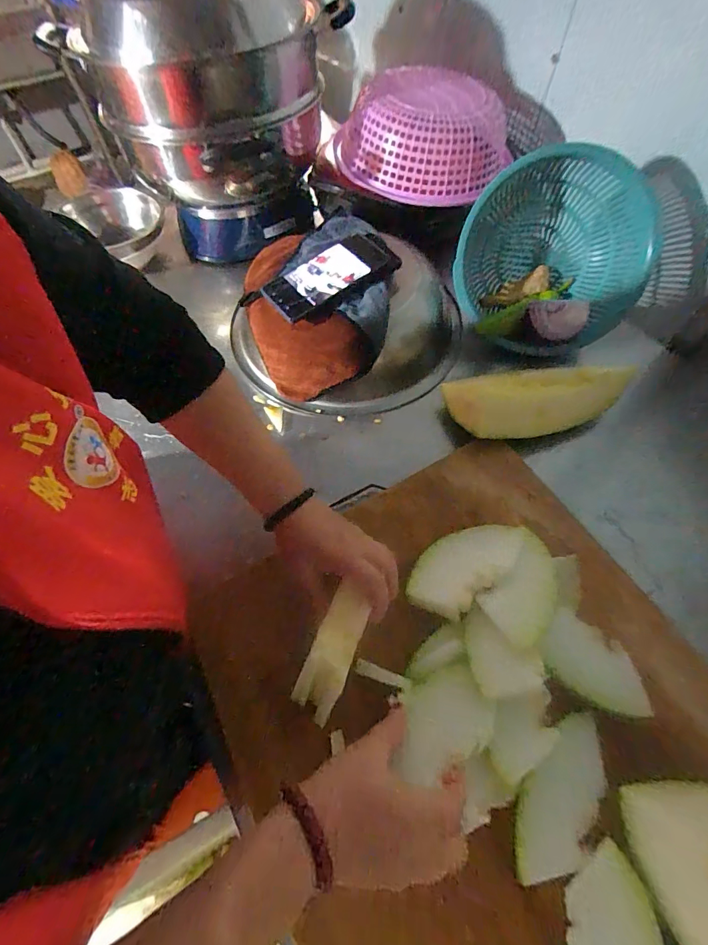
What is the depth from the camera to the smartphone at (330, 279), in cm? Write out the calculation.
Edge pixels: (275, 310), (385, 245)
Real size across the view ≈ 17.6 cm
Size in the image = sqrt((385 - 275)^2 + (310 - 245)^2) = 128 px
Focal length ≈ 420 px
Distance = focal length * real size / size in the image = 420 * 17.6 / 128 = 57.8 cm
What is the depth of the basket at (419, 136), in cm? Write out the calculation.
Edge pixels: (324, 154), (511, 154)
Real size across the view ≈ 31.4 cm
Size in the image = 511 - 324 = 187 px
Distance = focal length * real size / size in the image = 420 * 31.4 / 187 = 70.5 cm
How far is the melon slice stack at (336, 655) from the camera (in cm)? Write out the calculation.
Edge pixels: (364, 598), (314, 719)
Real size across the view ≈ 11.4 cm
Size in the image = sqrt((364 - 314)^2 + (719 - 598)^2) = 131 px
Distance = focal length * real size / size in the image = 420 * 11.4 / 131 = 36.5 cm
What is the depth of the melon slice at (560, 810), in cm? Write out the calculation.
Edge pixels: (592, 716), (523, 886)
Real size across the view ≈ 15.2 cm
Size in the image = sqrt((592 - 523)^2 + (886 - 716)^2) = 183 px
Distance = focal length * real size / size in the image = 420 * 15.2 / 183 = 34.9 cm
